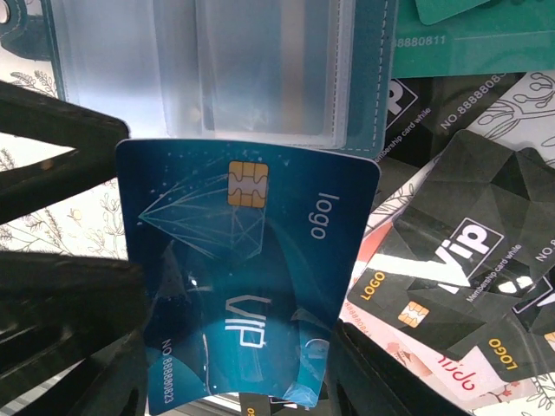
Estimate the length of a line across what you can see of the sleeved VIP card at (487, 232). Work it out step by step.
True size ~ 8.5 cm
Edges: (414, 338), (537, 163)
Size in pixels = sqrt((537 - 414)**2 + (338 - 163)**2) = 214 px
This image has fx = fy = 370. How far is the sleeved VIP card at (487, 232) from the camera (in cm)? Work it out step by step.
Distance from the camera = focal length * true size / size in pixels = 370 * 8.5 / 214 = 14.7 cm
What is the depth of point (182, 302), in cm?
9.4
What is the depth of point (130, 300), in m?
0.069
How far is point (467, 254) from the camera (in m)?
0.144
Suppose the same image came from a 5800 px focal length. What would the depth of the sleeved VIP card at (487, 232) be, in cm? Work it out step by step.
Distance from the camera = focal length * true size / size in pixels = 5800 * 8.5 / 214 = 230.4 cm
